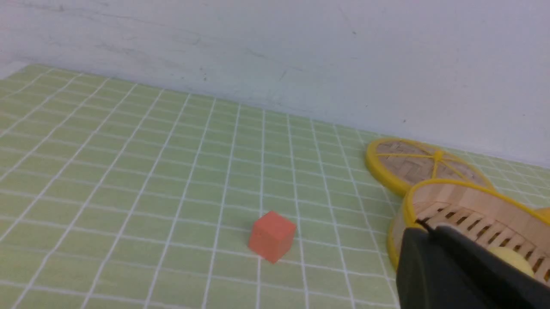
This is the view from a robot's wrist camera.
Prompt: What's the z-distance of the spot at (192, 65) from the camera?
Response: It's 0.73 metres away.

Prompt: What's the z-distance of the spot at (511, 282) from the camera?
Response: It's 0.08 metres away.

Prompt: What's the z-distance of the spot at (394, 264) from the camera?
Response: It's 0.44 metres away.

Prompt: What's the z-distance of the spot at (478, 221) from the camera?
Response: It's 0.54 metres away.

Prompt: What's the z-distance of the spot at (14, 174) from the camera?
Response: It's 0.43 metres away.

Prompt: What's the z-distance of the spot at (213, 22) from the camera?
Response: It's 0.69 metres away.

